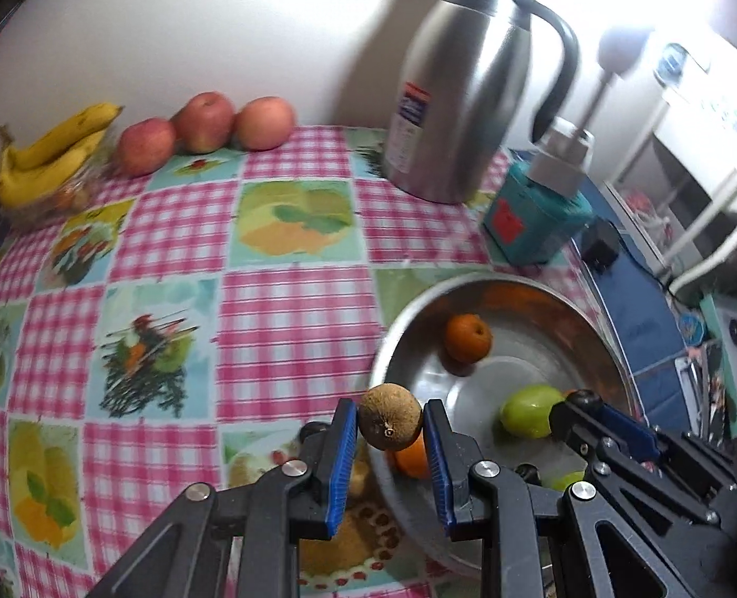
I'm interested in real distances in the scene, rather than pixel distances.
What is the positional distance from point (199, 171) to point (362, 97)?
235mm

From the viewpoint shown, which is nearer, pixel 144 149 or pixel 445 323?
pixel 445 323

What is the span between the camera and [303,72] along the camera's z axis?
0.338 meters

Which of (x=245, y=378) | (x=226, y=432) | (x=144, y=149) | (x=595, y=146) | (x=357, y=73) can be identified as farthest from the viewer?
(x=595, y=146)

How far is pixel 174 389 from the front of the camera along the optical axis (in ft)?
0.646

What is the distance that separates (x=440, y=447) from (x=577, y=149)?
251 millimetres

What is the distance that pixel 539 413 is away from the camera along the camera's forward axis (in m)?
0.189

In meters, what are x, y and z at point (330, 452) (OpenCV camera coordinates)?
(-0.011, 0.043, 0.082)

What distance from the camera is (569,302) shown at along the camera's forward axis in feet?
0.823

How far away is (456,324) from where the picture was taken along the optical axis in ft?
0.755

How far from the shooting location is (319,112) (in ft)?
1.288

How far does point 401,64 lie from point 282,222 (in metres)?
0.277

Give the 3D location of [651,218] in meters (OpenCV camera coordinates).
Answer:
(0.532, -0.168, 0.425)

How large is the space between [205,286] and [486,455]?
25.8 cm

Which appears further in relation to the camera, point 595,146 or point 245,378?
point 595,146

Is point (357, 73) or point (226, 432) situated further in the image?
point (357, 73)

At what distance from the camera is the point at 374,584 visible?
0.476 ft

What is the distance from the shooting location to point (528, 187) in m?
0.255

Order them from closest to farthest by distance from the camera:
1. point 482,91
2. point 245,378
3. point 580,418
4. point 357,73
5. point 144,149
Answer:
point 580,418
point 245,378
point 482,91
point 144,149
point 357,73

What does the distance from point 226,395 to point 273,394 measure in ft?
0.112

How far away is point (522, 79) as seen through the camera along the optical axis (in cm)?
23.0

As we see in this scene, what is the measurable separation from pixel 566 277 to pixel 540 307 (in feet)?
0.332

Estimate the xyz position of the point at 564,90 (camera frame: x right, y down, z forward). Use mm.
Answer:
(157, -178, 189)
